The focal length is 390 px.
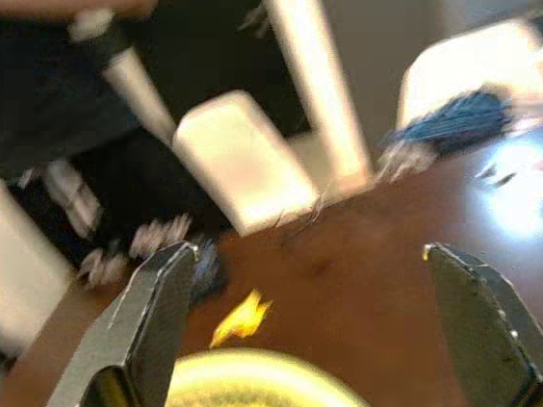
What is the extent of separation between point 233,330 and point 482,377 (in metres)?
0.40

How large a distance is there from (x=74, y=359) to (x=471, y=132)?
918 mm

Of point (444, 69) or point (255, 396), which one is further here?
point (444, 69)

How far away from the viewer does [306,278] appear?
19.15 inches

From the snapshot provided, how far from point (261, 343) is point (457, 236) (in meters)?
0.25

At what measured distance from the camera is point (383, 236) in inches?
19.52

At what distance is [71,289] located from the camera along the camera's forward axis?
2.542 ft

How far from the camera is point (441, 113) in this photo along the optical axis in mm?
945

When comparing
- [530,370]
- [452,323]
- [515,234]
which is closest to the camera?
[530,370]

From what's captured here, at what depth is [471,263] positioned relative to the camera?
3.64 inches

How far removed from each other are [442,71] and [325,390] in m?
0.93

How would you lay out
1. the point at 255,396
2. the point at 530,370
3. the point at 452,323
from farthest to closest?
the point at 255,396
the point at 452,323
the point at 530,370

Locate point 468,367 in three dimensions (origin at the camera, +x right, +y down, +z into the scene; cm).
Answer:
(4.5, 3.7, 8.7)

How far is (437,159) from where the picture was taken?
890 mm

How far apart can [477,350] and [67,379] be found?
0.08 metres

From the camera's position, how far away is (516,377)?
6.9 centimetres

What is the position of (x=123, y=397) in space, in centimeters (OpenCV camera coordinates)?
(-2.6, 3.4, 6.9)

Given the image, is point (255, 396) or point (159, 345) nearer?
point (159, 345)

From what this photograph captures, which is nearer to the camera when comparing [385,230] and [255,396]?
[255,396]

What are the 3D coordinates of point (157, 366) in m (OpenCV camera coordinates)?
(-0.023, 0.033, 0.079)

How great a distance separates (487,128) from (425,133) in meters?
0.13

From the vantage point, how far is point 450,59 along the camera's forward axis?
96.0cm

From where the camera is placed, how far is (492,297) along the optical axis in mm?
79
